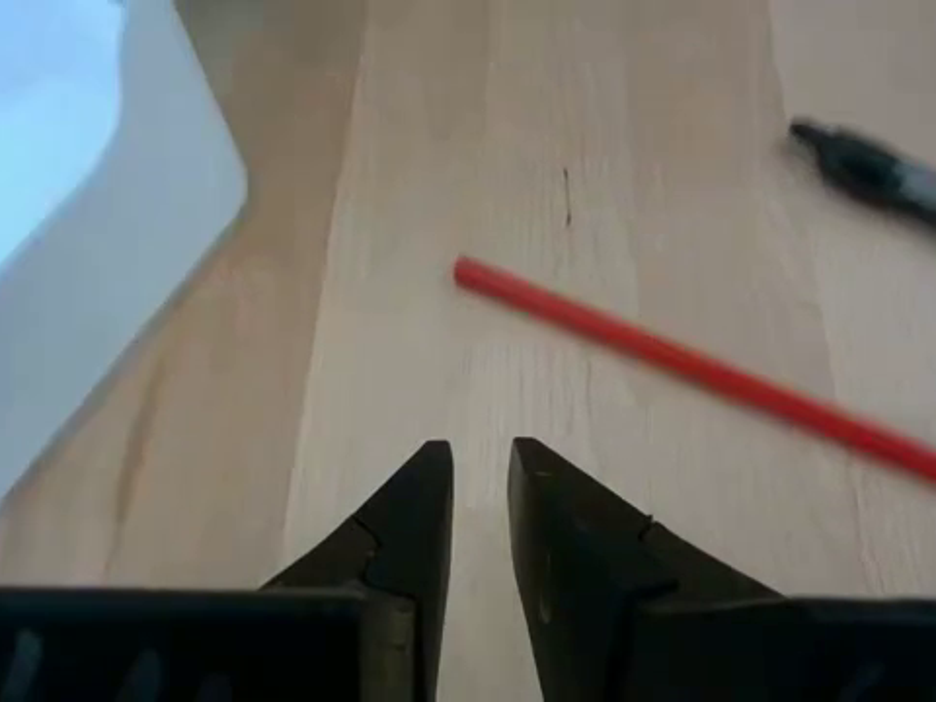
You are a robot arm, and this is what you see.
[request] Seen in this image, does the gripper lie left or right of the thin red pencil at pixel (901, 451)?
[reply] left
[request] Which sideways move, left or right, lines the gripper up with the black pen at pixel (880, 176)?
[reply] right
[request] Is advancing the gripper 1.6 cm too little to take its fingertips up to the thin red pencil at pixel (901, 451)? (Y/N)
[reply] Y
